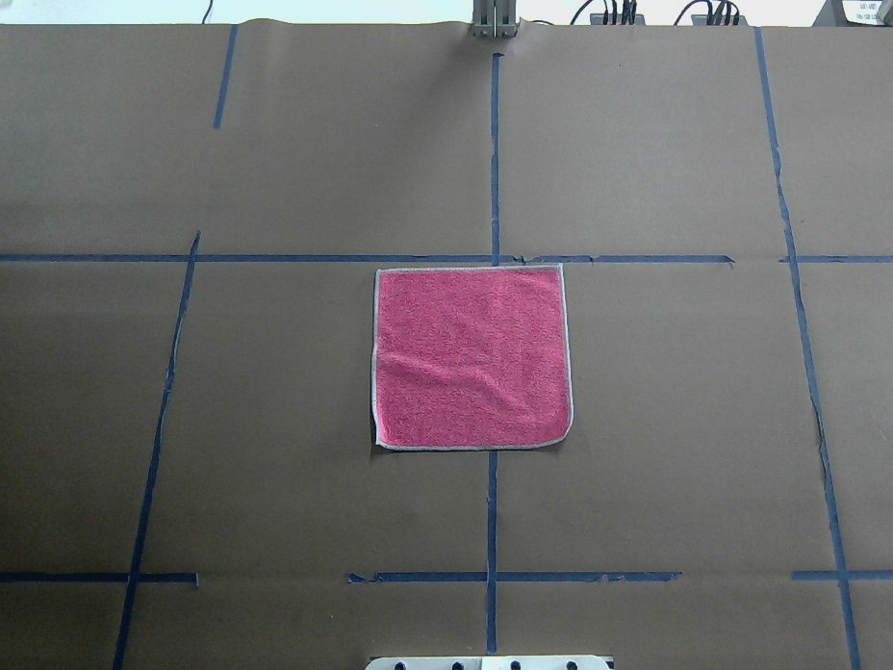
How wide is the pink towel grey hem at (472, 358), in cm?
24.8
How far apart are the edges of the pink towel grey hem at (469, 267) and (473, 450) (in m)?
0.241
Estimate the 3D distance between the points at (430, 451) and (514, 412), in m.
0.111
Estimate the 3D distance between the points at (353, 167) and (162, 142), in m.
0.281
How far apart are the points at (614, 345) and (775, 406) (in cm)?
21.0
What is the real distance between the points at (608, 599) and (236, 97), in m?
0.851
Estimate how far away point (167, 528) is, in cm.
76.9
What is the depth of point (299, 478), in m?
0.792
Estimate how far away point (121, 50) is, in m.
1.023
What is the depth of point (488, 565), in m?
0.760
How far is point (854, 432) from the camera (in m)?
0.819
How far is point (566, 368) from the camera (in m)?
0.842
